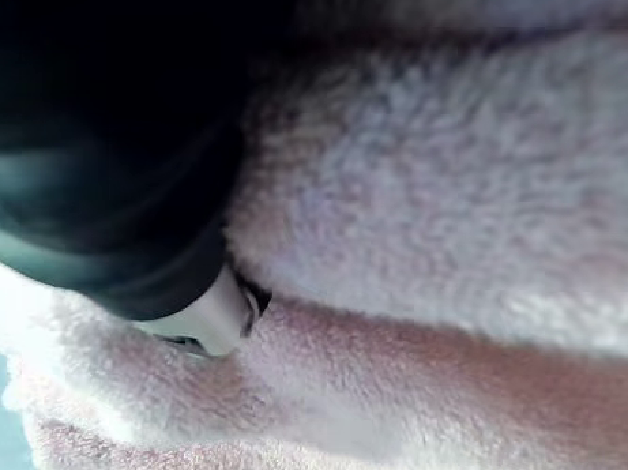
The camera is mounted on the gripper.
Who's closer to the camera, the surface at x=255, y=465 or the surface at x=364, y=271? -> the surface at x=364, y=271
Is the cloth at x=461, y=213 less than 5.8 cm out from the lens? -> no
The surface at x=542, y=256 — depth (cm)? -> ~8.5 cm
